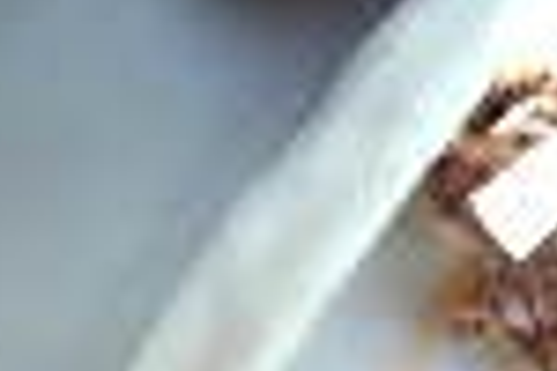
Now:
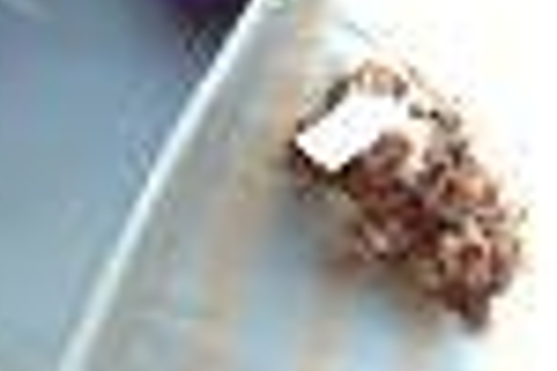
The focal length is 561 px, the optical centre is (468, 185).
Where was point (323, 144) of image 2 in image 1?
[499, 204]
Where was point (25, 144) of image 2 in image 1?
[38, 106]
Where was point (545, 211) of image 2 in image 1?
out of view
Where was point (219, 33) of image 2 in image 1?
out of view
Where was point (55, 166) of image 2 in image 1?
[76, 143]
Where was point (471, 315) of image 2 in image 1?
out of view
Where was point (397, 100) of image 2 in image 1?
out of view
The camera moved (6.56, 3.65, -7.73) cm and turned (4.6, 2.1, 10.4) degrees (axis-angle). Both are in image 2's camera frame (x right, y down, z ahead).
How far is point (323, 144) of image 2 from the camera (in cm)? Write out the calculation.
In image 1: (499, 204)
Lens distortion: small
Corrected for the turn = (499, 204) rotated by (-4.6, -2.1, -10.4) degrees = (486, 245)
Parallax in x = 486 − 323 = 163 px
Pixels from centre = 486 − 468 = 18 px
Depth = (focal length × move right − pixels from centre × move ahead) ÷ parallax = (561 × 6.56 − 18 × (-7.73)) ÷ 163 = (3680.16 − (-139.14)) ÷ 163 = 3819.3 ÷ 163 = 23.4 cm
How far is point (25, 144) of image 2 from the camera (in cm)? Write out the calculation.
In image 1: (38, 106)
Lens distortion: too large to triangulate
Depth ≈ 25.1 cm
